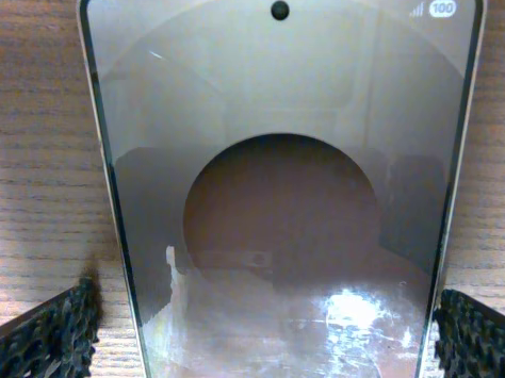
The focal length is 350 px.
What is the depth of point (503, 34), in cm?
7.7
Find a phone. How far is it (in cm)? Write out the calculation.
Location: (280, 101)
Opposite edges: (108, 185), (455, 185)
Span in pixels = 455 − 108 = 347 px
Real span ≈ 7.9 cm
Distance = focal length × real span ÷ span in pixels = 350 × 7.9 ÷ 347 = 8.0 cm
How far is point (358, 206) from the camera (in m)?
0.081
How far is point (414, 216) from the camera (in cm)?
8.1
